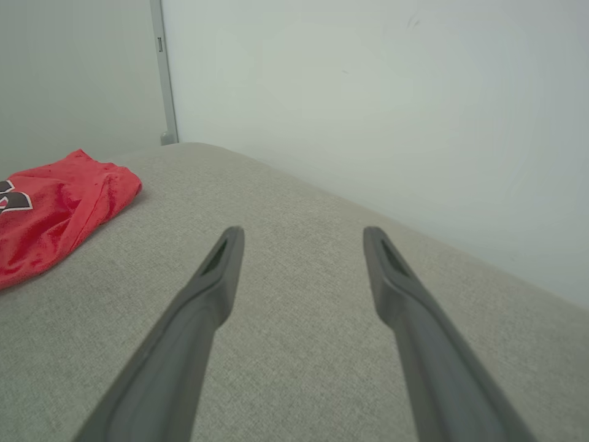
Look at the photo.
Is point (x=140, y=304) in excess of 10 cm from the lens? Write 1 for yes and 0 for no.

1

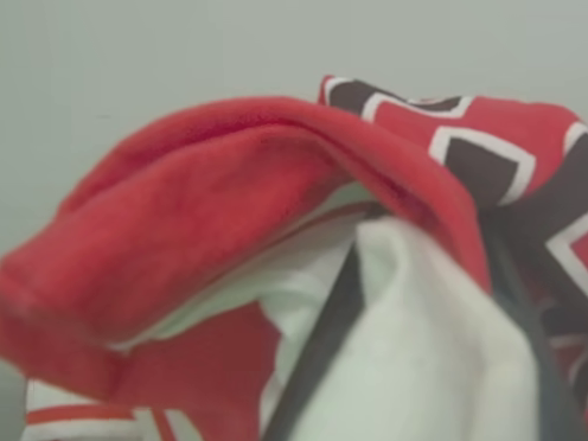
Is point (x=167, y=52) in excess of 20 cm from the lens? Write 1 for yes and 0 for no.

1

